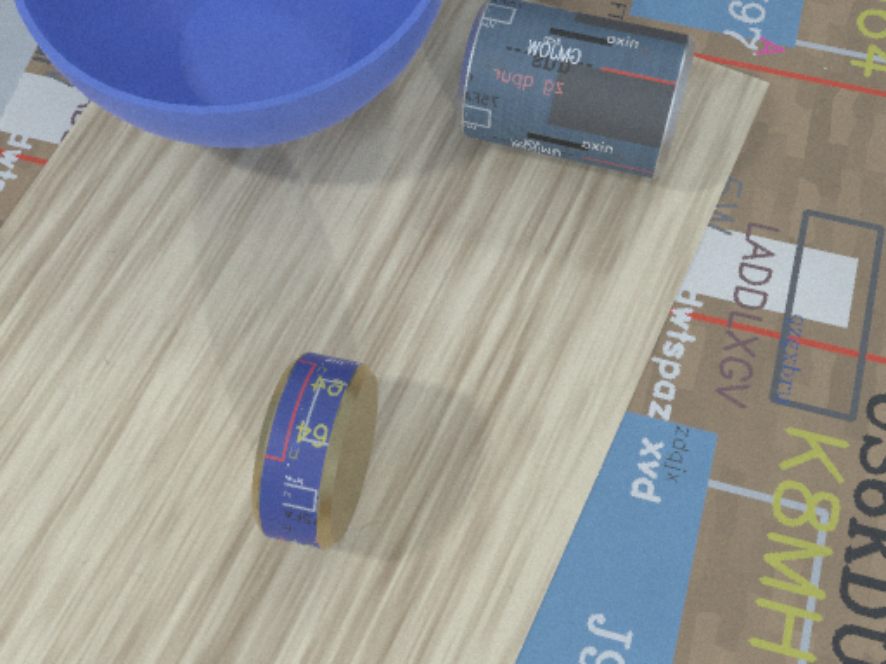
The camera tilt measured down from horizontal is 66 deg.
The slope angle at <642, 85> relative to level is 24 deg.
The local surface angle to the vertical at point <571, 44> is 88 deg.
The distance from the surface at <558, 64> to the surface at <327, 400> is 206 millimeters.
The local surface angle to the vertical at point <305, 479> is 57 deg.
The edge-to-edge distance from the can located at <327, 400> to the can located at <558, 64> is 144 millimeters.
